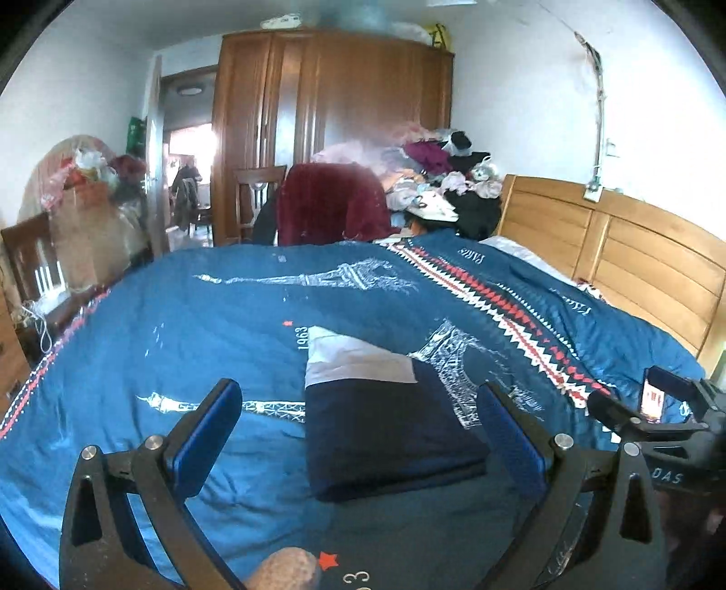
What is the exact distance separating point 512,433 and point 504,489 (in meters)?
0.372

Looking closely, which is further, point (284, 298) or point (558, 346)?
point (284, 298)

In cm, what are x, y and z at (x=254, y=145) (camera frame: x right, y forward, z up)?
(-81.9, 178.2, 120.8)

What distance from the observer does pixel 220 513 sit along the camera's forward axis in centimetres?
25.0

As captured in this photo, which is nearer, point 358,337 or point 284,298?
point 358,337

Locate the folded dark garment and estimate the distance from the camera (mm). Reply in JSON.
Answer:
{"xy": [385, 435], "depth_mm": 384}

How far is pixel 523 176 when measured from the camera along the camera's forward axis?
1.301m

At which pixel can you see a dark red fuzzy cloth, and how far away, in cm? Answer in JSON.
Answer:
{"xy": [331, 204], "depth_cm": 157.4}

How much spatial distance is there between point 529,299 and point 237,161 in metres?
2.103

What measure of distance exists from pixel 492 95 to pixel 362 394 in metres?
2.058

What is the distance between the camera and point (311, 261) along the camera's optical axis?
1.158m

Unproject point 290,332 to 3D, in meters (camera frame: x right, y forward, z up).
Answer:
(-0.173, 0.663, -0.071)

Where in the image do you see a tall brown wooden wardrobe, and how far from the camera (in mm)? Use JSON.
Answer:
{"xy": [331, 131], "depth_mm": 1876}

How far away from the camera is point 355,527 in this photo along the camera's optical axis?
26.8 centimetres

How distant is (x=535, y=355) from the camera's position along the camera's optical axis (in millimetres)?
607

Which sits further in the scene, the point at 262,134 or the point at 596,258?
the point at 262,134

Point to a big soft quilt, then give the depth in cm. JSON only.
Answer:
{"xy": [190, 326], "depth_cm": 61.8}

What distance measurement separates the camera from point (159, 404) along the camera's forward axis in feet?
1.290

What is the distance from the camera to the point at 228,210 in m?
1.924

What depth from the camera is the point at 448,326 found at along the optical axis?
70.4cm

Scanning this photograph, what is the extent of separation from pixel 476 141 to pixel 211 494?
90.16 inches
